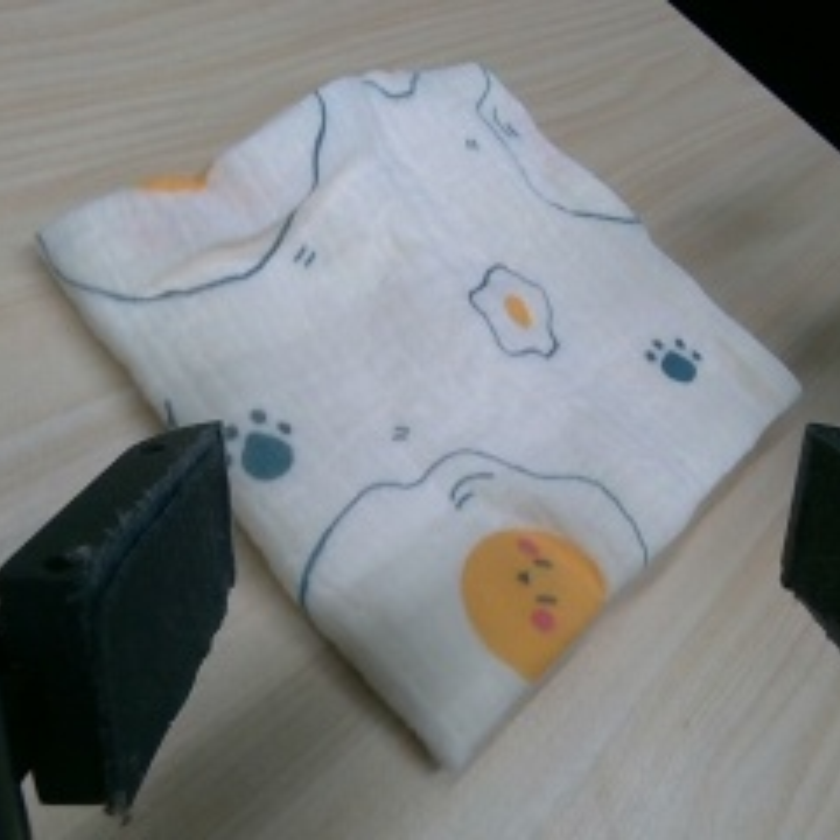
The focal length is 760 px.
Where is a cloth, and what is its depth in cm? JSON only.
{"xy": [439, 369], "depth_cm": 18.1}
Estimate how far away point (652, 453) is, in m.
0.187
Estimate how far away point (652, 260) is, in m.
0.226
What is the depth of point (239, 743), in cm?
13.5
